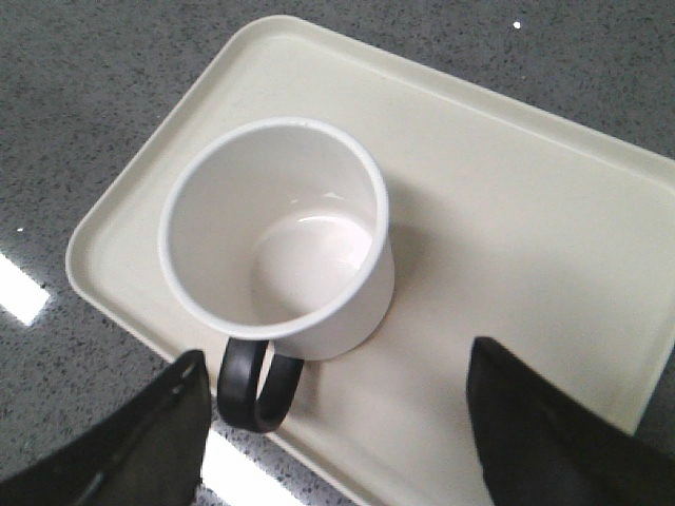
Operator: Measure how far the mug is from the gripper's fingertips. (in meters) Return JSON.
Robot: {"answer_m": 0.186}
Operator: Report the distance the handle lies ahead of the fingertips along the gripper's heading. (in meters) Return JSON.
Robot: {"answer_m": 0.065}
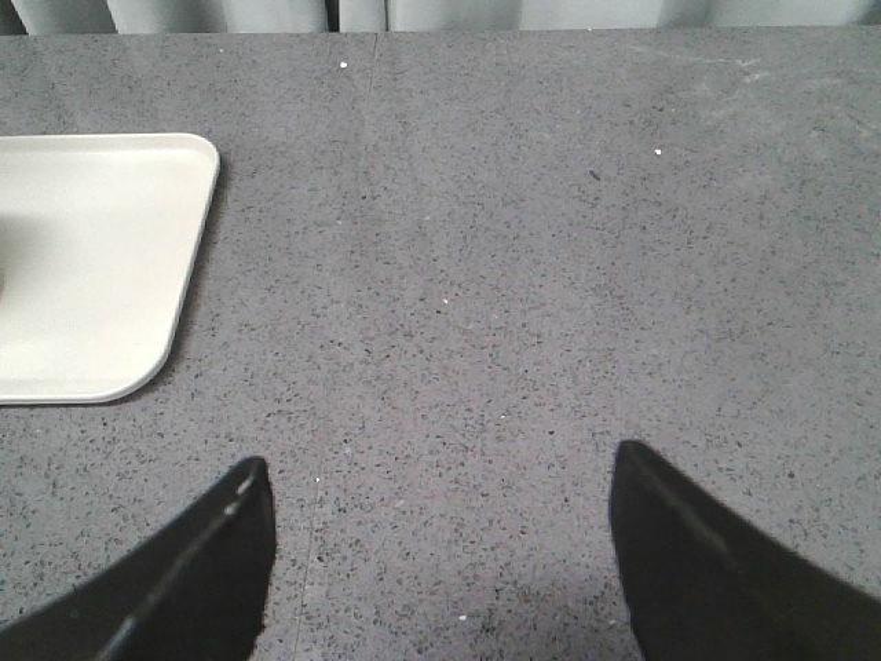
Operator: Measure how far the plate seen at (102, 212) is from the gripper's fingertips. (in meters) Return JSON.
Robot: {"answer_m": 0.427}
